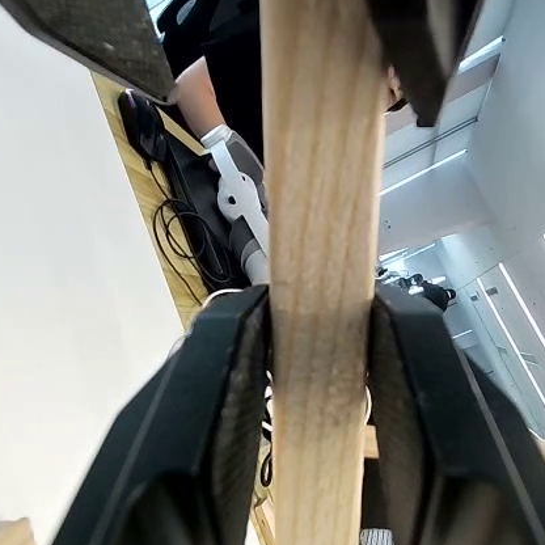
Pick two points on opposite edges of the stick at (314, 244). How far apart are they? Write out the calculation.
Physical size ~ 2.2 cm
Edges: (270, 245), (376, 244)
Size in pixels = sqrt((376 - 270)**2 + (245 - 244)**2) = 106 px
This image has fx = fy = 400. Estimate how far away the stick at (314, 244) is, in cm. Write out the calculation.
Depth = focal length * physical size / size in pixels = 400 * 2.2 / 106 = 8.3 cm
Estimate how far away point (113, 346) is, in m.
0.309
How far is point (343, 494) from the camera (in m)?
0.101
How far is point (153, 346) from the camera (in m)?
0.355
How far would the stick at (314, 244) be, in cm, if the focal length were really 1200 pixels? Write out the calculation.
Depth = focal length * physical size / size in pixels = 1200 * 2.2 / 106 = 24.9 cm
